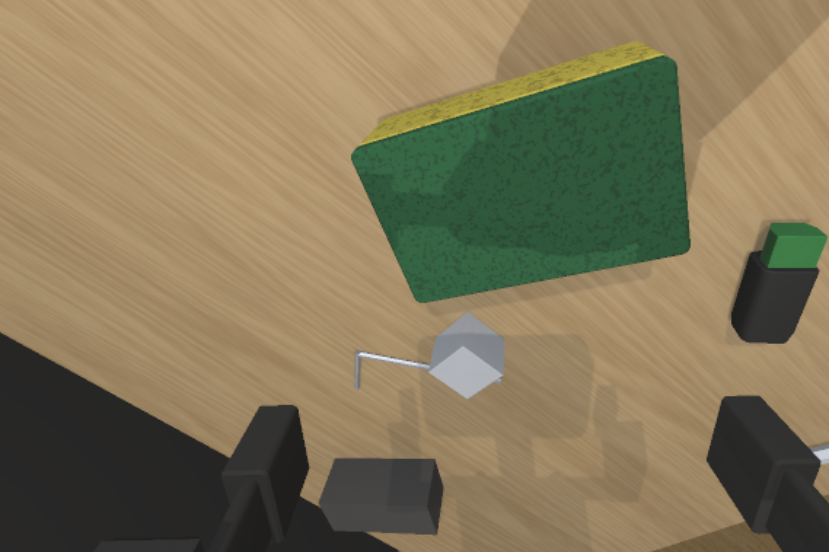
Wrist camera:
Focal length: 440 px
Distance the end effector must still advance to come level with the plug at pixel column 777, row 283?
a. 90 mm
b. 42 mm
a.
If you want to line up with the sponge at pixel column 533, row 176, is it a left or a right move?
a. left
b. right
b.
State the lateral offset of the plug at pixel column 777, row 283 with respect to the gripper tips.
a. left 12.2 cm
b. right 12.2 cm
b.
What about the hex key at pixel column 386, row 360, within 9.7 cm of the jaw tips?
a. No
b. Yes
a.
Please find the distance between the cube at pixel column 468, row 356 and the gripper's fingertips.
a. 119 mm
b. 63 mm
a.
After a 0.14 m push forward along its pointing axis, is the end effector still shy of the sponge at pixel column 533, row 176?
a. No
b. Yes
a.
